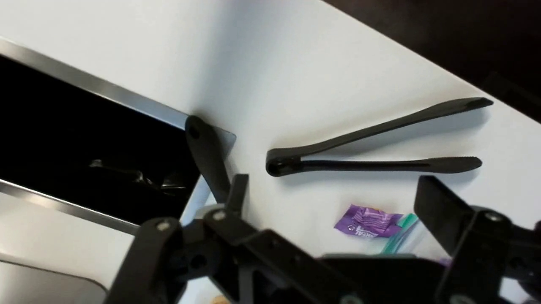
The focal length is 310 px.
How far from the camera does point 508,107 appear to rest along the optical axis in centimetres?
31.4

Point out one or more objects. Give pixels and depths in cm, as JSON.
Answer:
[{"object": "purple packet", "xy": [367, 221], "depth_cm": 37.2}]

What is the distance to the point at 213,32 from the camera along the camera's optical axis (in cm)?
28.0

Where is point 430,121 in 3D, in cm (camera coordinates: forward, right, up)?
(32.2, 16.4, 3.2)

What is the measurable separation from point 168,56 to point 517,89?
1.321 metres

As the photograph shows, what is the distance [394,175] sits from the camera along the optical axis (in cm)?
35.5

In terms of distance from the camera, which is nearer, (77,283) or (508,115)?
(508,115)

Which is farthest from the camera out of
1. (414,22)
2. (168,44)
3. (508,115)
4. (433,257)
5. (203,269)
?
(414,22)

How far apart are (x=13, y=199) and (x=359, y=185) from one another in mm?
412

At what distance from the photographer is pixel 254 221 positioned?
1.277 ft

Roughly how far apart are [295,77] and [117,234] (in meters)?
0.303

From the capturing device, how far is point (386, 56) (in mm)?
290

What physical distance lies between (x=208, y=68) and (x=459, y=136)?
0.885 ft

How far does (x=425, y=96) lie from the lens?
0.308m

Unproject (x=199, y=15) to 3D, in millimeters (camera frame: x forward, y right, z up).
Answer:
(273, -64, 121)

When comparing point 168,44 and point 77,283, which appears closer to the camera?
point 168,44

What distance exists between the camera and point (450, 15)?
3.360 ft

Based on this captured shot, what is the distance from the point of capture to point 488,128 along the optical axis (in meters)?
0.326
